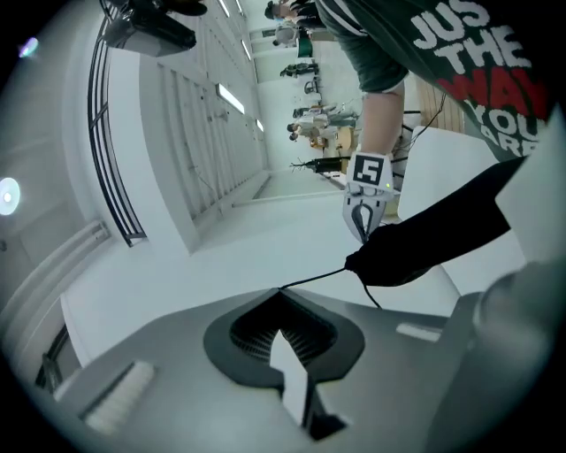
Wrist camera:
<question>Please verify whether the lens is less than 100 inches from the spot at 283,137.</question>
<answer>no</answer>
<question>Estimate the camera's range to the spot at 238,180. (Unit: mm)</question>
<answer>2846 millimeters</answer>
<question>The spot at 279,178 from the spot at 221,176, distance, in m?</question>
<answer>2.996 meters</answer>
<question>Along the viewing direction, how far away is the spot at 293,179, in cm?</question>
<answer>427.9 centimeters</answer>
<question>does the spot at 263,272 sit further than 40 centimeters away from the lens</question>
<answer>yes</answer>
